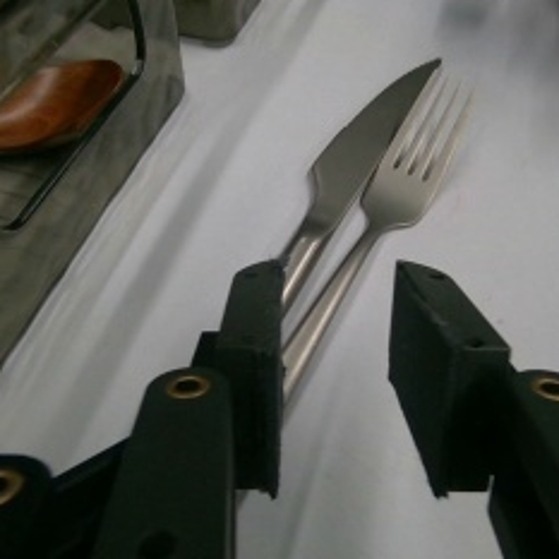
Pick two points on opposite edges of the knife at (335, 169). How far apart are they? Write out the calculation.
Physical size ≈ 2.0 cm
Edges: (319, 159), (364, 187)
Size in the image = √((364 − 319)² + (187 − 159)²) = 53 px
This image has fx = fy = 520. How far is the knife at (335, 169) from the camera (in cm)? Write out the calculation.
Depth = focal length × physical size ÷ size in the image = 520 × 2.0 ÷ 53 = 19.6 cm
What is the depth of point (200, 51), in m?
0.24
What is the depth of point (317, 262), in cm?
17.2
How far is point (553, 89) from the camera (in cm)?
23.4
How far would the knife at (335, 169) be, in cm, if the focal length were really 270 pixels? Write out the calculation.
Depth = focal length × physical size ÷ size in the image = 270 × 2.0 ÷ 53 = 10.2 cm
